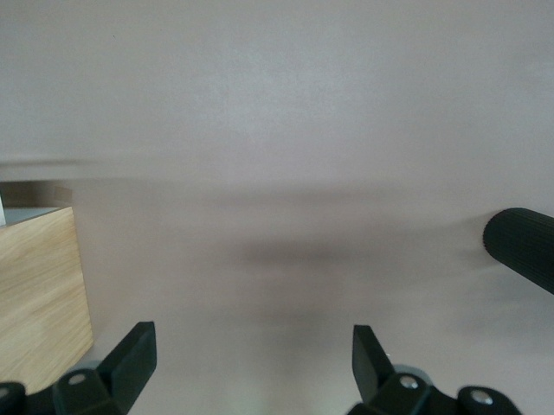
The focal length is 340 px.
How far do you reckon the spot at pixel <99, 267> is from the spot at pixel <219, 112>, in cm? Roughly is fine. 34 centimetres.
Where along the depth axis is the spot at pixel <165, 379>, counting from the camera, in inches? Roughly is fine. 24 inches.
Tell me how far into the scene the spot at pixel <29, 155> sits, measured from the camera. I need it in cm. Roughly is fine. 53 centimetres.
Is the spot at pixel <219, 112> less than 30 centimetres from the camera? No.
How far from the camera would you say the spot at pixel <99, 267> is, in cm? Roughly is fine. 57 centimetres.
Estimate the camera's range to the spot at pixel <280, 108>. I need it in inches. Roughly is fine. 20 inches.
